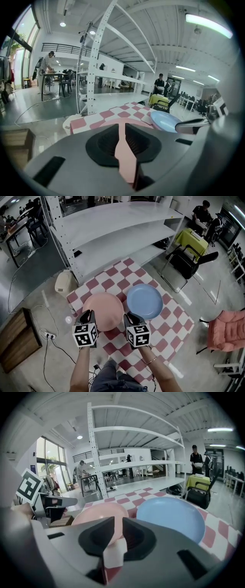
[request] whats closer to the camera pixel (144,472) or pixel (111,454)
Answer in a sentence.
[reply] That's pixel (144,472).
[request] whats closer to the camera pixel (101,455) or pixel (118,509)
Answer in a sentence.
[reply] That's pixel (118,509).
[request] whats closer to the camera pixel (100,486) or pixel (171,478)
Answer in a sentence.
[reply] That's pixel (100,486).
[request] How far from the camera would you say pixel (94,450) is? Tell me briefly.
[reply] 44.5 cm or so.
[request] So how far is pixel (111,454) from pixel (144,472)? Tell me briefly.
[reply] About 396.7 cm.
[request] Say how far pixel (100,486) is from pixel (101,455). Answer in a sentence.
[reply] That's roughly 617.1 cm.
